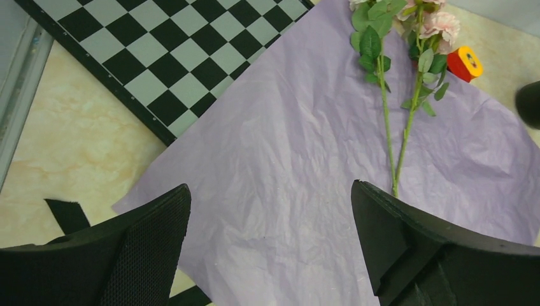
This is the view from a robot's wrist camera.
(1) Suppose a half-photo thumbnail must include the flower stem at (381,57). Which half, right or left, should it show?
Solution: right
(2) In the camera view, is neither 'the gripper is left of the flower stem at (381,57)' nor 'the flower stem at (381,57) is right of the gripper' false?
Solution: yes
